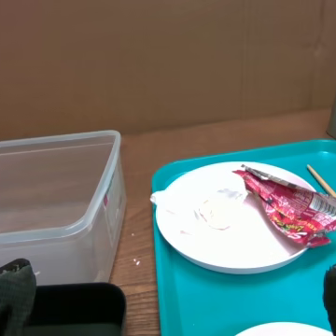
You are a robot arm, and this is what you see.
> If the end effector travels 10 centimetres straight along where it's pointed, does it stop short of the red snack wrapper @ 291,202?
yes
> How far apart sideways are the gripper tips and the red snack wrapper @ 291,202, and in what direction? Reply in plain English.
Probably 11.8 centimetres to the right.
